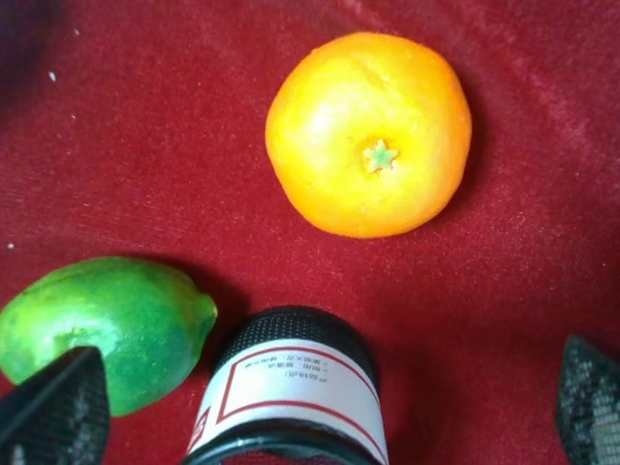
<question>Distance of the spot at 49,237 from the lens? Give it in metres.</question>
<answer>It's 0.268 metres away.</answer>
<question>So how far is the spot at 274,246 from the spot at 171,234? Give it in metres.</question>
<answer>0.046 metres</answer>
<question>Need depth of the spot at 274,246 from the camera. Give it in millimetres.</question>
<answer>268 millimetres from the camera.</answer>
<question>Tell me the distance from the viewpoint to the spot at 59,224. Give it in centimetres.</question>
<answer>The depth is 26.6 centimetres.</answer>
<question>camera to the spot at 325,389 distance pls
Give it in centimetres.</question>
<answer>21.7 centimetres from the camera.</answer>
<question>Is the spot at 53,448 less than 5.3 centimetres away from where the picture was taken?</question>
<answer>No.</answer>
